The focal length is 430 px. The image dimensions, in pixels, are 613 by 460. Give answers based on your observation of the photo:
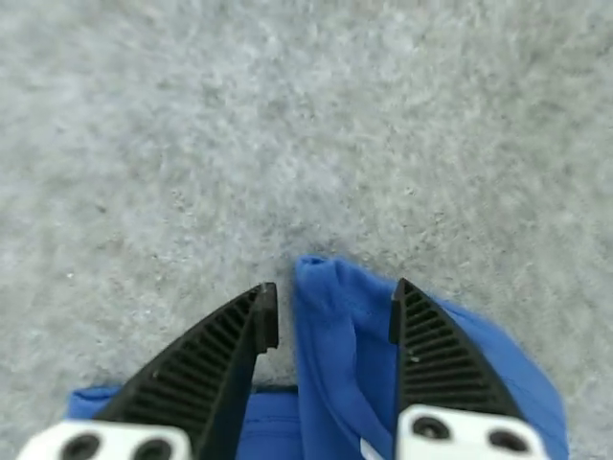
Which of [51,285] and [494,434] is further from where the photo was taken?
[51,285]

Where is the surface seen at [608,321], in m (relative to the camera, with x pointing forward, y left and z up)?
(0.158, -0.113, -0.035)

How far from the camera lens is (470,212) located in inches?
5.29

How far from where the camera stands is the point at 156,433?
74mm

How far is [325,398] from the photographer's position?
0.451 ft

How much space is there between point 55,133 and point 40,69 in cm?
1.5

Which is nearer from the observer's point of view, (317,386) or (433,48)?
(433,48)

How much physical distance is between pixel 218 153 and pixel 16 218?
56 mm

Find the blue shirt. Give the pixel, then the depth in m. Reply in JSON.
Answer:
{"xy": [326, 384], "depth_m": 0.136}

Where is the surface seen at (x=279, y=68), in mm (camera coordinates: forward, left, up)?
(112, 4, 40)

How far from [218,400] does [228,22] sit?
3.41 inches

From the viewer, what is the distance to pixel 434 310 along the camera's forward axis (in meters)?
0.111

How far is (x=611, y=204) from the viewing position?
14.1 centimetres

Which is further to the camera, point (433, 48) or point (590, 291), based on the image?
point (590, 291)

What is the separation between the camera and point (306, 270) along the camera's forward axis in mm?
129

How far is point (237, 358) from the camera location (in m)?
0.100

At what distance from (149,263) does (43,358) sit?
0.149 ft

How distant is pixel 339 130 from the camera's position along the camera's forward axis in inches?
4.72
